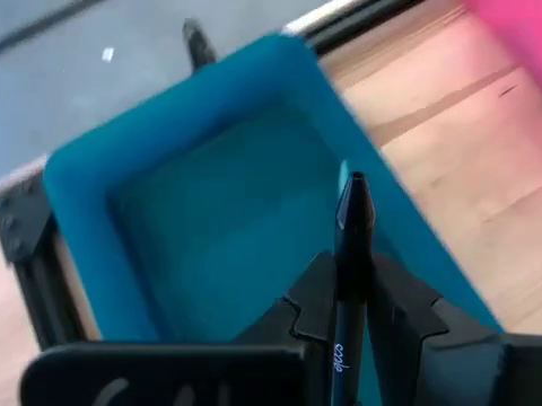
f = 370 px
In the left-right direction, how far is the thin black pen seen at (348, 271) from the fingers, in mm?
3 millimetres left.
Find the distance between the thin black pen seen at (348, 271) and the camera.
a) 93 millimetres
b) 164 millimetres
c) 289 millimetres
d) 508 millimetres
a
